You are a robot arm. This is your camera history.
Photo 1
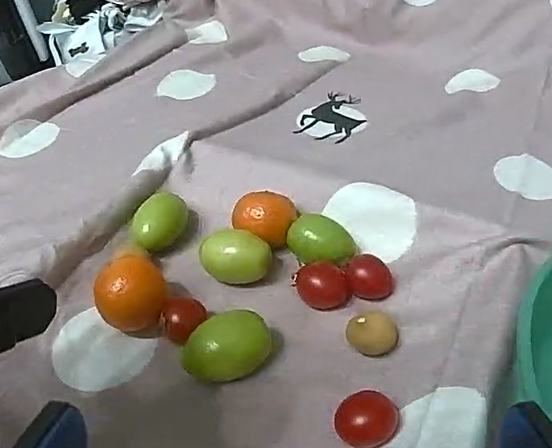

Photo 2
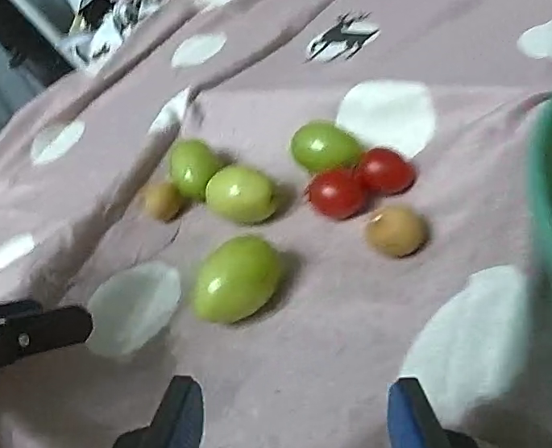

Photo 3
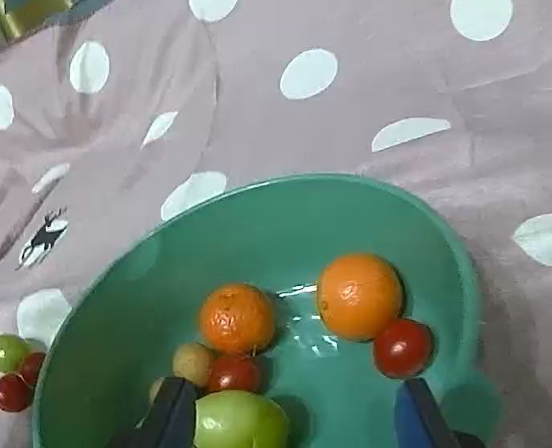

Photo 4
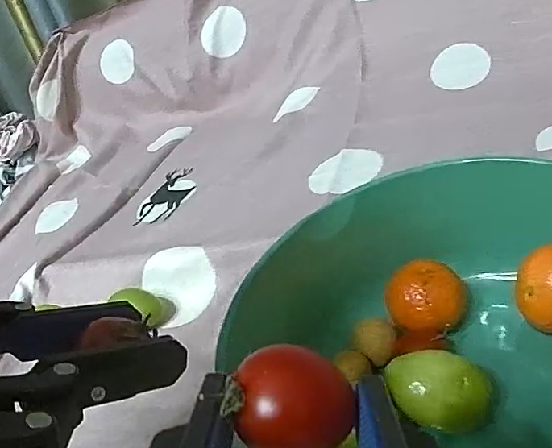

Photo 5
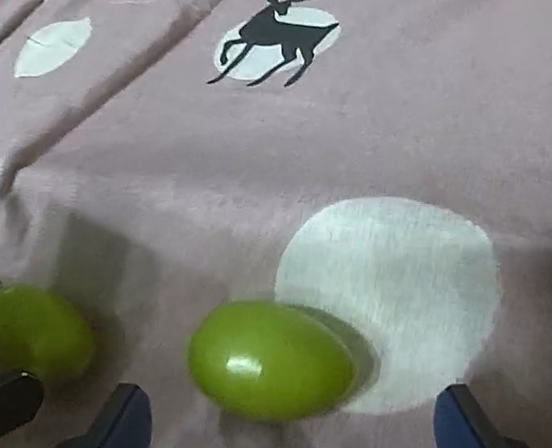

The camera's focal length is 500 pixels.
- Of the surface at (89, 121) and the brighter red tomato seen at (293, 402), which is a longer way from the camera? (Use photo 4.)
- the surface at (89, 121)
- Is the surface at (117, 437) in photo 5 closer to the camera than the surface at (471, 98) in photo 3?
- yes
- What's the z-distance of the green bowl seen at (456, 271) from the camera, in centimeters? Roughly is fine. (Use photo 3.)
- 18 cm
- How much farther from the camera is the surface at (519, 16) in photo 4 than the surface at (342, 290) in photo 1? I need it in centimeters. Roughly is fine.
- 17 cm
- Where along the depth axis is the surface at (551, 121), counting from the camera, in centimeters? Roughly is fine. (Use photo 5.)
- 18 cm
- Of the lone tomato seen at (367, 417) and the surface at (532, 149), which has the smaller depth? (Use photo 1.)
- the lone tomato seen at (367, 417)
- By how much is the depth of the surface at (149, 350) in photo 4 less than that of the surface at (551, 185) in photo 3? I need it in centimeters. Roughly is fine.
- 14 cm
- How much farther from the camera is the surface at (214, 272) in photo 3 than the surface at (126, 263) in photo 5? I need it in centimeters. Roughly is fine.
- 13 cm
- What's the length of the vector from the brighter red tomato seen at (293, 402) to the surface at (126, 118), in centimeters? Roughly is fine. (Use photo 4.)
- 71 cm
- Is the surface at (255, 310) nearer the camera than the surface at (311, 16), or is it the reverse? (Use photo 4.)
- the surface at (255, 310)
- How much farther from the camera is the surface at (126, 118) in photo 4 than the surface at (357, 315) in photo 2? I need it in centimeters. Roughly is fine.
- 51 cm
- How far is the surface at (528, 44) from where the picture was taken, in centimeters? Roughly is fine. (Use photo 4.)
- 46 cm
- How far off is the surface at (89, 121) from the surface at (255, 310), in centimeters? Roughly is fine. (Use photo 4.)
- 64 cm
